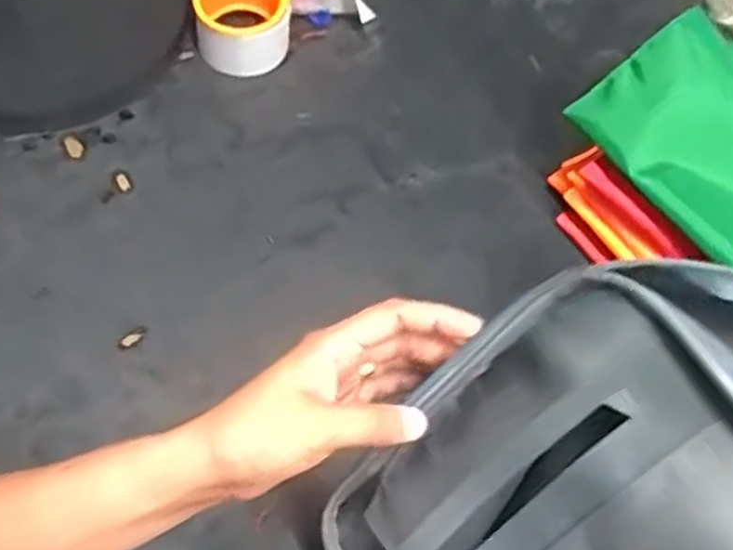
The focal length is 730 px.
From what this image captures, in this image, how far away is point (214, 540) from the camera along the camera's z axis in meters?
0.43

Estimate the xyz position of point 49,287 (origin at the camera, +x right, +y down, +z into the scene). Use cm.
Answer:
(-23.3, 0.9, 52.0)

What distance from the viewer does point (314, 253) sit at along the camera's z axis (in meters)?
0.57

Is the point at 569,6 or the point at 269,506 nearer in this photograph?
the point at 269,506

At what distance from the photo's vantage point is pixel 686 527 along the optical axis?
0.983 feet

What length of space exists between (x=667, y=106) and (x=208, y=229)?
1.129ft

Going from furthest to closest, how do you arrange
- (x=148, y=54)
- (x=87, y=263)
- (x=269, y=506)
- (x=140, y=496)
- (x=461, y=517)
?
(x=148, y=54)
(x=87, y=263)
(x=269, y=506)
(x=461, y=517)
(x=140, y=496)

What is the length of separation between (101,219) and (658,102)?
0.42 meters

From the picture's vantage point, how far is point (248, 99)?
25.65 inches

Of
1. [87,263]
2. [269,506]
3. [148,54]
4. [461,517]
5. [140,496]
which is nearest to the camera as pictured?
[140,496]

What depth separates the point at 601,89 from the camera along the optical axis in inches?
21.85

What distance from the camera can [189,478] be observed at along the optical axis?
317 mm

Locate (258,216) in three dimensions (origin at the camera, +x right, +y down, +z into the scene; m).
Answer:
(-0.086, -0.046, 0.575)

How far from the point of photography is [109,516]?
32.0cm

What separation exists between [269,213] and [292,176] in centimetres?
4.5

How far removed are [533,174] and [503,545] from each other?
36.2 cm

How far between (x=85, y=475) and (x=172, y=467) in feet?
0.14

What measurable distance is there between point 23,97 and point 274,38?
21.4 centimetres

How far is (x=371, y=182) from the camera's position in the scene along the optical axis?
0.61 meters

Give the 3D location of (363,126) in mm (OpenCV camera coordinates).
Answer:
(-4, -129, 651)

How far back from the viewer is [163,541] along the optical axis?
0.43 metres

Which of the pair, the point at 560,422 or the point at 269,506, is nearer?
the point at 560,422
